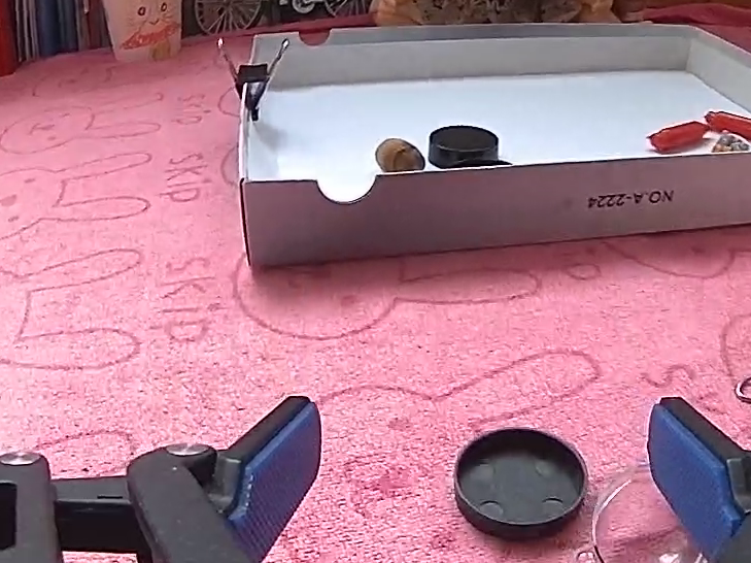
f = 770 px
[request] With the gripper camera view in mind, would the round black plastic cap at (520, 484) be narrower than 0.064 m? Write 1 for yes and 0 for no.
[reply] 1
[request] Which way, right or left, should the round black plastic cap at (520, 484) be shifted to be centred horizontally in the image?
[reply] left
